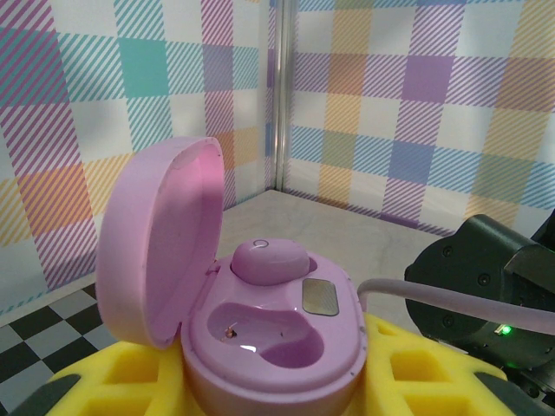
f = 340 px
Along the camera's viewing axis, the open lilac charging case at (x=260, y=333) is 73 mm out.
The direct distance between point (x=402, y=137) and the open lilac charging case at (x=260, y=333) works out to 763 mm.
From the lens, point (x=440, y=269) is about 185 mm away.
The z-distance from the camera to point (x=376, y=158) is 800 mm.
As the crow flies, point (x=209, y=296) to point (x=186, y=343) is 14 mm.
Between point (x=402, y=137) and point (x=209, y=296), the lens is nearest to point (x=209, y=296).
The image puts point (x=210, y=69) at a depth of 674 mm.
